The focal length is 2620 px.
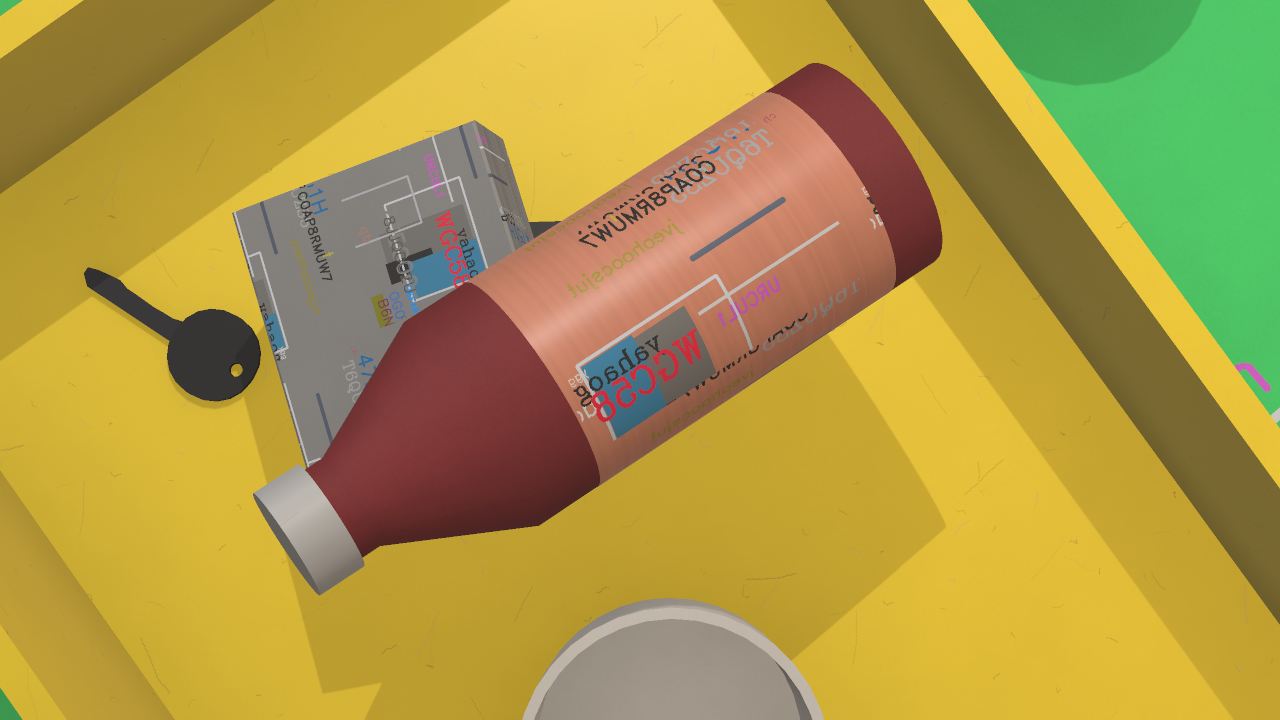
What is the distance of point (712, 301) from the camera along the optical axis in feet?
2.096

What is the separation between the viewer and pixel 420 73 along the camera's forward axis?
784mm

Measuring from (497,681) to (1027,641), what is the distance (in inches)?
6.19

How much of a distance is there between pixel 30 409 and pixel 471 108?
15.9 cm

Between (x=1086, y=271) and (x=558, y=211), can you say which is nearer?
(x=1086, y=271)

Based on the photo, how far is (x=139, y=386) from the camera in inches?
30.65

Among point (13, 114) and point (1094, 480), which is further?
point (1094, 480)

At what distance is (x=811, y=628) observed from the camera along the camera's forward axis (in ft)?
2.540

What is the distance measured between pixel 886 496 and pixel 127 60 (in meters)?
0.254

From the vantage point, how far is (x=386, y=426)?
2.073 feet

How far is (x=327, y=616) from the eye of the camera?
77.4cm

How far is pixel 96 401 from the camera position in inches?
30.64

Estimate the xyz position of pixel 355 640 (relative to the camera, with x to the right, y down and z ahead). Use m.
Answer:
(-0.084, 0.083, 0.774)

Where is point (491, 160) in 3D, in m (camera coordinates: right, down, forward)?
(-0.040, -0.054, 0.706)

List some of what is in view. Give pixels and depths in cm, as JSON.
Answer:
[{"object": "bottle", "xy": [617, 328], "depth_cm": 63.2}]

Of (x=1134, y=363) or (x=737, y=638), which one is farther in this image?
(x=737, y=638)

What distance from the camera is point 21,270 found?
0.781m

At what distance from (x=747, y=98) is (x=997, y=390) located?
0.115 meters
